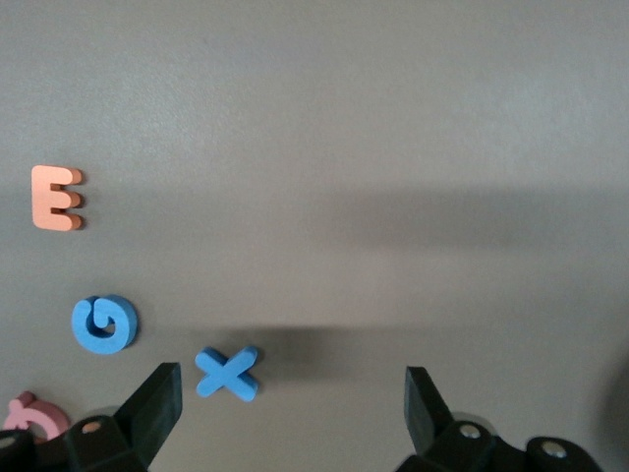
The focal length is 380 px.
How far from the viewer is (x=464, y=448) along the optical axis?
98mm

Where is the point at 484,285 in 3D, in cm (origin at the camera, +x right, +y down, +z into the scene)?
(8.7, 2.4, 19.9)

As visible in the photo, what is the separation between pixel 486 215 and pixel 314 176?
0.09 metres

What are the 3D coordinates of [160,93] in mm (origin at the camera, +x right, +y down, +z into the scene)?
(-76, -71, 184)

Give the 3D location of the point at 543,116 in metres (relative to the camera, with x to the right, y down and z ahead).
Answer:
(0.110, -0.060, 0.183)

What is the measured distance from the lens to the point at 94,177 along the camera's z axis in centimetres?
19.2

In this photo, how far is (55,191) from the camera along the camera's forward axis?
187 millimetres

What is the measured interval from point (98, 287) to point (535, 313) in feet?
0.77

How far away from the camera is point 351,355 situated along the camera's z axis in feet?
0.68

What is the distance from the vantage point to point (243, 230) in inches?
7.69

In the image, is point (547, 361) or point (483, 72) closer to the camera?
point (483, 72)

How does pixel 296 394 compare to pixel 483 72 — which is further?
pixel 296 394

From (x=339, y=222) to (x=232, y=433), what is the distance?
136mm

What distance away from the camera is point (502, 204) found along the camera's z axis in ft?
0.63

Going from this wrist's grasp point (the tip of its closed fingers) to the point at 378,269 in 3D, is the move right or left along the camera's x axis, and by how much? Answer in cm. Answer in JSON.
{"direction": "right", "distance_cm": 4.2}

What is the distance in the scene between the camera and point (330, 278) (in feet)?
0.65

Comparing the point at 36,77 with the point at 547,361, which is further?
the point at 547,361

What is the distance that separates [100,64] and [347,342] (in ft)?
0.61

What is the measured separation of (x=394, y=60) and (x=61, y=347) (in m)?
0.23

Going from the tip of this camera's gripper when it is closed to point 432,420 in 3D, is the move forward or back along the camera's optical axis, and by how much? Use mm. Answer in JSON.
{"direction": "back", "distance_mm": 50}

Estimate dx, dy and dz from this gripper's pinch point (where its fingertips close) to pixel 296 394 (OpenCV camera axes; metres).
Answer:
(-0.002, 0.024, 0.048)

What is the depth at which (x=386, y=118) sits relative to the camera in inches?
7.25

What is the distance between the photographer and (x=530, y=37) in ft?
0.58

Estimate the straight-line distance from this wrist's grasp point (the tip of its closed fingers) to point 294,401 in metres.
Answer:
0.06

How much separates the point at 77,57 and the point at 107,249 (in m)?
0.09
